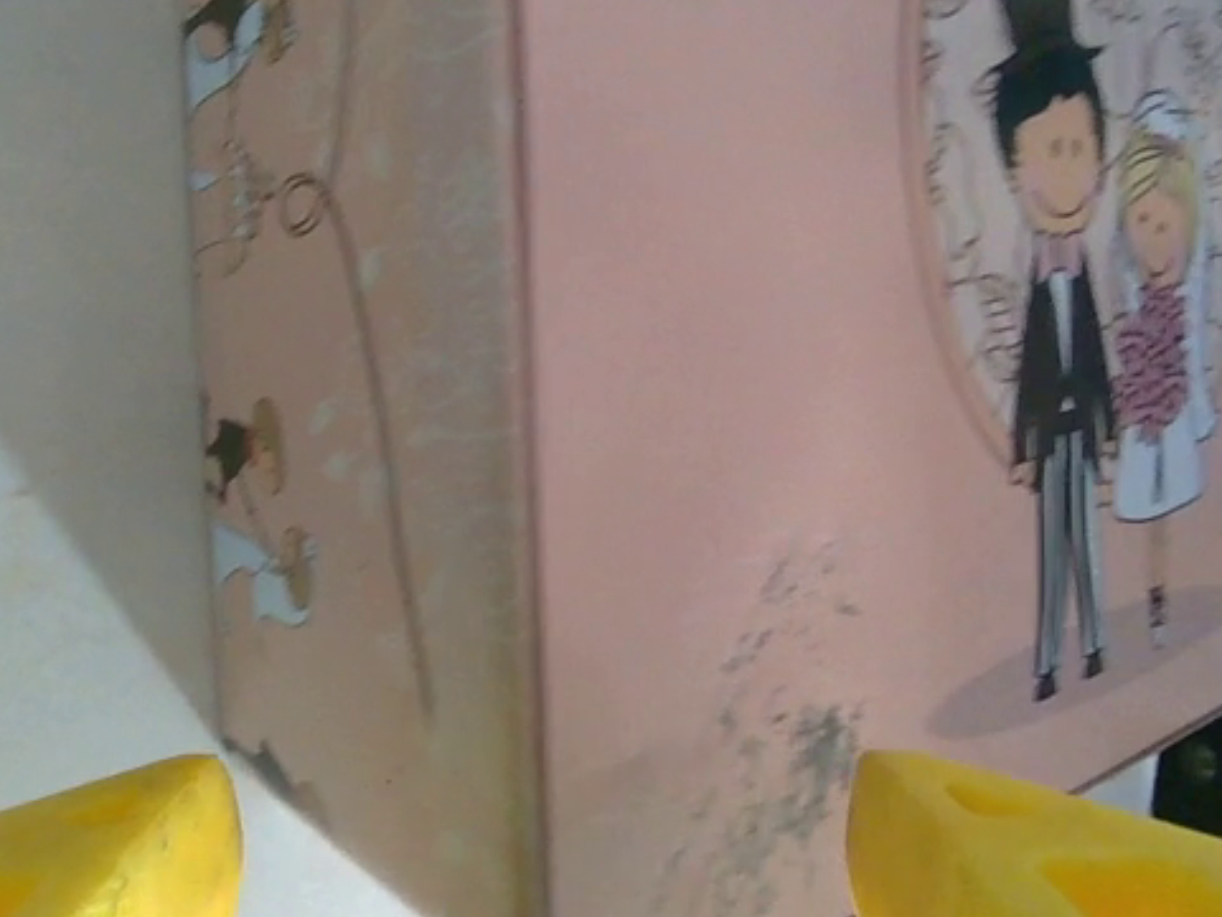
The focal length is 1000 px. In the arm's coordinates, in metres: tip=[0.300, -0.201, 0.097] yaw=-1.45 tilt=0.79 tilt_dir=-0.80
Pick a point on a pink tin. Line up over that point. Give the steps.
Pink tin: at (727, 461)
Spot straight below the gripper: (541, 804)
Offset right in the picture ≈ 0.026 m
Offset up in the picture ≈ 0.032 m
Picture right, in the arm's axes = (cos(yaw), sin(yaw)) = (cos(-1.45), sin(-1.45)) = (0.121, -0.993)
Picture up, in the arm's axes = (-sin(yaw), cos(yaw)) = (0.993, 0.121)
Move = offset right × picture right + offset up × picture up = 0.026 × (0.121, -0.993) + 0.032 × (0.993, 0.121) = (0.035, -0.022) m
Target = tip + move = (0.300, -0.201) + (0.035, -0.022) = (0.335, -0.223) m
Distance to move = √(0.035² + (-0.022)²) = 0.041 m
Lined up to begin with (within 0.02 m)? 0.041 ≥ 0.02, so no
